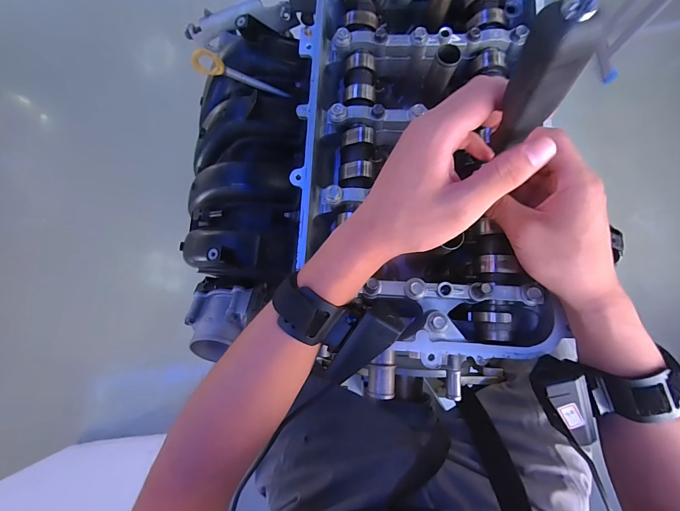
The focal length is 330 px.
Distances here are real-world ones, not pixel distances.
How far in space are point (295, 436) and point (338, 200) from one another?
1.059 ft

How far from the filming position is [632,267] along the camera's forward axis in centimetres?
135.8

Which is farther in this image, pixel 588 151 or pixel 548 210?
pixel 588 151

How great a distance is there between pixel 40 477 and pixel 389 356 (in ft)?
4.72

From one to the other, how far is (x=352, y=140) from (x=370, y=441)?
362 millimetres

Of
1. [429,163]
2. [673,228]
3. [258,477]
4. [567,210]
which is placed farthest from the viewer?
[673,228]

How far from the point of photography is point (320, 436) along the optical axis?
0.44m

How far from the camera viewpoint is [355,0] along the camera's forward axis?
1.215 ft

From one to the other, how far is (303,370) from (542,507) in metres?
0.32

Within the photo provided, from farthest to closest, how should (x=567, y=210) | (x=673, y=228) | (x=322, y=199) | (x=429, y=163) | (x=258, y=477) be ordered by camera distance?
1. (x=673, y=228)
2. (x=258, y=477)
3. (x=322, y=199)
4. (x=567, y=210)
5. (x=429, y=163)

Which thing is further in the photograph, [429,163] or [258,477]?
[258,477]

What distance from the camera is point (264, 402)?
0.26 metres

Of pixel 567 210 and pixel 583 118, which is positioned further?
pixel 583 118

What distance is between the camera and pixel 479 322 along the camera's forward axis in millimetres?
306

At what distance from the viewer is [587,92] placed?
1.31 metres

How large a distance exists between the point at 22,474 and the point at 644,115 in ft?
8.44

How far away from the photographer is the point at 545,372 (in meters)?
0.26

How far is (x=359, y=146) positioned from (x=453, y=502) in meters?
0.39

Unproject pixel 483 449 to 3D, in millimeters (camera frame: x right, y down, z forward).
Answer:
(176, 238, 411)

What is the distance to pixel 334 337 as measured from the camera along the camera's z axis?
259 mm

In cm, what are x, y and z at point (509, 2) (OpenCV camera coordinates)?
(19.5, -29.1, 38.5)

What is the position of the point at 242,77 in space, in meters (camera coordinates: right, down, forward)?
(-0.125, -0.227, 0.428)

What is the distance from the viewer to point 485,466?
39.0 cm
